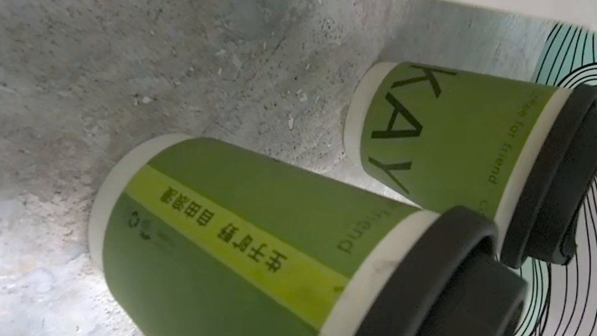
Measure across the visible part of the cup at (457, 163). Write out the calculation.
Real size ≈ 12.4 cm
Edge pixels: (345, 148), (591, 181)
Size in pixels = √((591 − 345)² + (181 − 148)²) = 248 px
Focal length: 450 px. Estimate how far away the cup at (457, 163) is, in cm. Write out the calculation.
Depth = focal length × real size ÷ size in pixels = 450 × 12.4 ÷ 248 = 22.5 cm
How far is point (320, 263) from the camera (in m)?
0.101
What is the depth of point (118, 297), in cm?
14.1
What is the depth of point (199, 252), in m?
0.115
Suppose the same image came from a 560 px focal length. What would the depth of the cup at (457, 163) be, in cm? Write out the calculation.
Depth = focal length × real size ÷ size in pixels = 560 × 12.4 ÷ 248 = 28.0 cm
